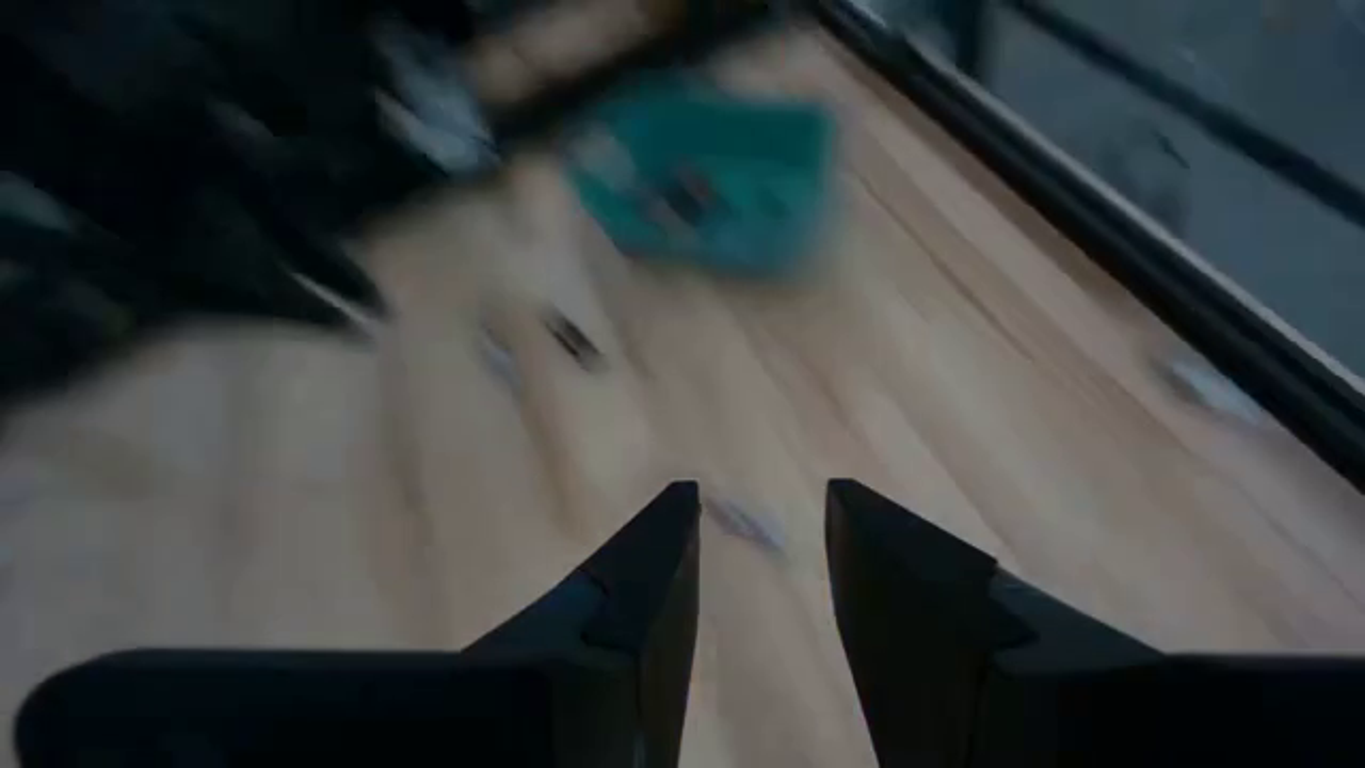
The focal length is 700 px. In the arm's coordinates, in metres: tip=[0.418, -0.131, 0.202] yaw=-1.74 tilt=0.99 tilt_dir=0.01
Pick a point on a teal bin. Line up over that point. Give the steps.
Teal bin: at (679, 141)
Spot straight below the gripper: (853, 726)
Error right in the image ≈ -0.067 m
Error up in the image ≈ 0.356 m
Image right, in the arm's axes = (cos(yaw), sin(yaw)) = (cos(-1.74), sin(-1.74)) = (-0.168, -0.986)
Image up, in the arm's axes = (-sin(yaw), cos(yaw)) = (0.986, -0.168)
Move = error right × image right + error up × image up = -0.067 × (-0.168, -0.986) + 0.356 × (0.986, -0.168) = (0.362, 0.006) m
New position = tip + move = (0.418, -0.131) + (0.362, 0.006) = (0.780, -0.125) m
Distance to move = √(0.362² + 0.006²) = 0.362 m
Lined up before the move (within 0.02 m)? 0.362 ≥ 0.02, so no
